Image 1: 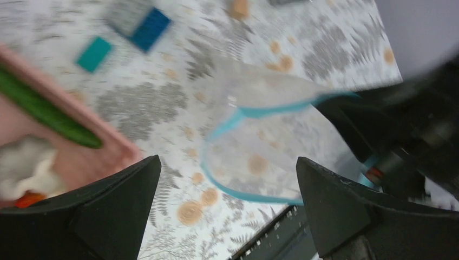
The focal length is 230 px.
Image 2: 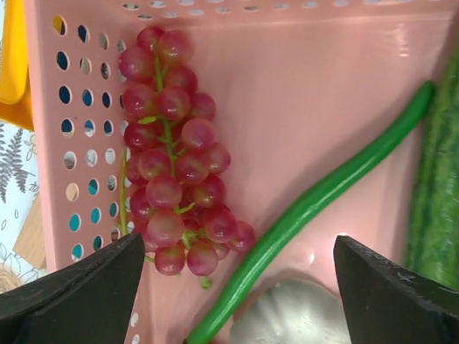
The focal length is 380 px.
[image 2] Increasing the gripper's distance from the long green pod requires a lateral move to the left.
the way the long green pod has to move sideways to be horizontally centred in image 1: right.
